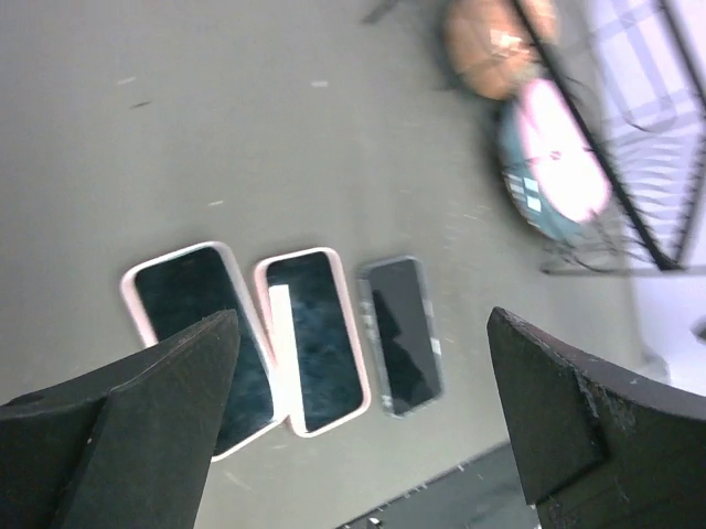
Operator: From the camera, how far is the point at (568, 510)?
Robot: The point at (568, 510) appears at a camera distance of 9.0 cm.
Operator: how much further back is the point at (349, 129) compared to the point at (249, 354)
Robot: Depth-wise, the point at (349, 129) exceeds the point at (249, 354) by 8.5 cm.
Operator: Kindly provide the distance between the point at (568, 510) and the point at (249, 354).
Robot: The point at (249, 354) lies at a distance from the point at (568, 510) of about 27.9 cm.
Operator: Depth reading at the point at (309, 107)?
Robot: The point at (309, 107) is at a depth of 39.7 cm.
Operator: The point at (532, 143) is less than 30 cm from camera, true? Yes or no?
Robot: No
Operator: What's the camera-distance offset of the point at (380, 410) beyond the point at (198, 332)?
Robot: The depth offset of the point at (380, 410) relative to the point at (198, 332) is 29.0 cm.
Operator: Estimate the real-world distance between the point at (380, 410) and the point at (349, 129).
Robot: A string stretched from the point at (380, 410) to the point at (349, 129) would measure 27.3 cm.
